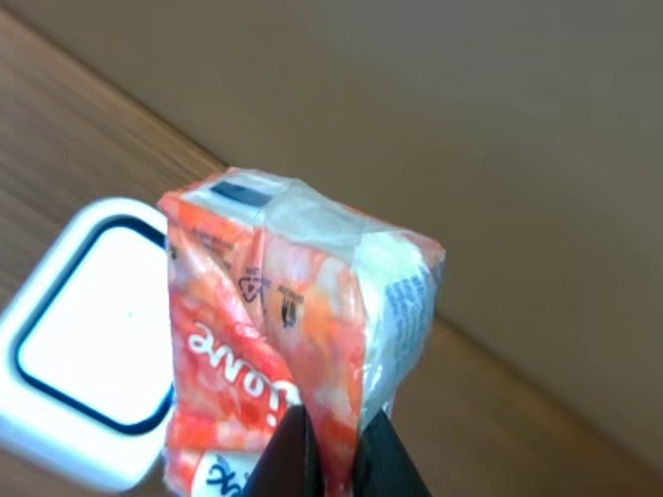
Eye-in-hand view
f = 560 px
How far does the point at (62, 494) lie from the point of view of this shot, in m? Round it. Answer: The point at (62, 494) sits about 0.29 meters away.
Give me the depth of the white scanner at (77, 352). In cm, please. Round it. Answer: Approximately 24 centimeters.
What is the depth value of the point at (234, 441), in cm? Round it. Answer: Depth: 11 centimeters.
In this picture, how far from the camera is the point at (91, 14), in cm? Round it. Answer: 32 centimeters or so.
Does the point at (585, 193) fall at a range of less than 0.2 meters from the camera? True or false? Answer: False
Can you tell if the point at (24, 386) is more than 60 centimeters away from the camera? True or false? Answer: False
